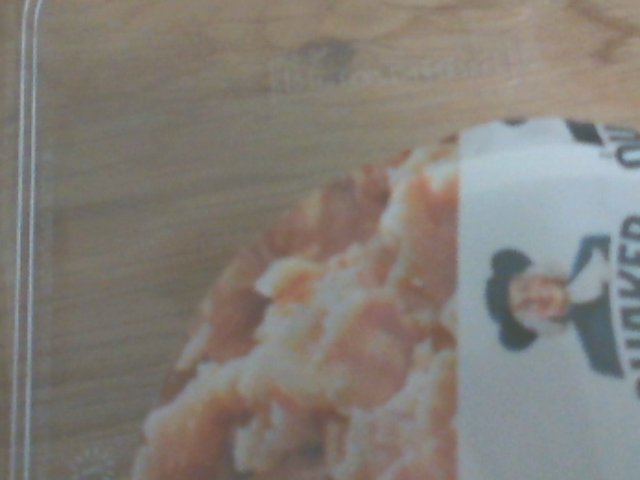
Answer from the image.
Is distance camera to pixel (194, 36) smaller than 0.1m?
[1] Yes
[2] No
2

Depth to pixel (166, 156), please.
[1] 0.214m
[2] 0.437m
1

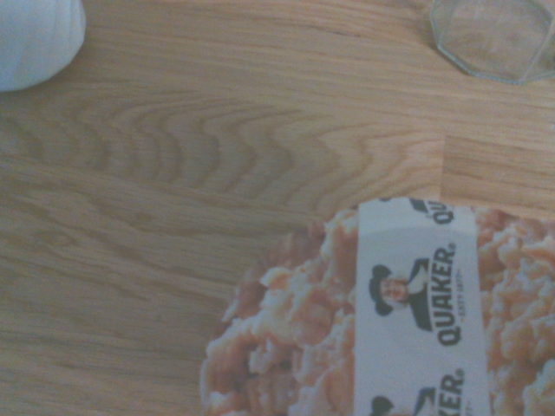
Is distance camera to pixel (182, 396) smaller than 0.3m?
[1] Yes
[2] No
1

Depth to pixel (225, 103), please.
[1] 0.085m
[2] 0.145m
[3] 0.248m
3

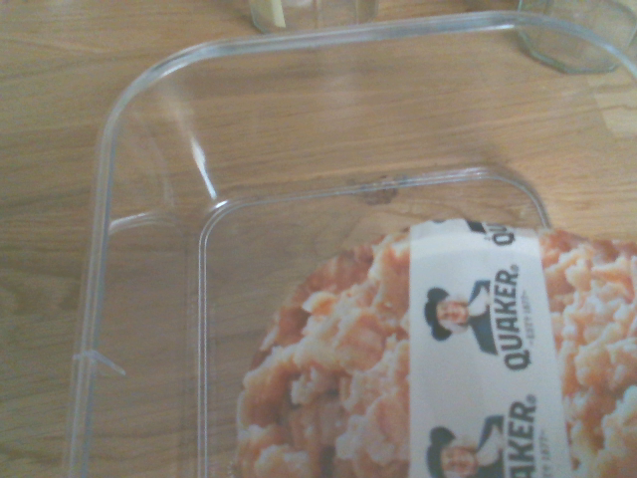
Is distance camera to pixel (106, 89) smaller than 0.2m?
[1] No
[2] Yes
1

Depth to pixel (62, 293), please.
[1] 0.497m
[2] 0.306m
2

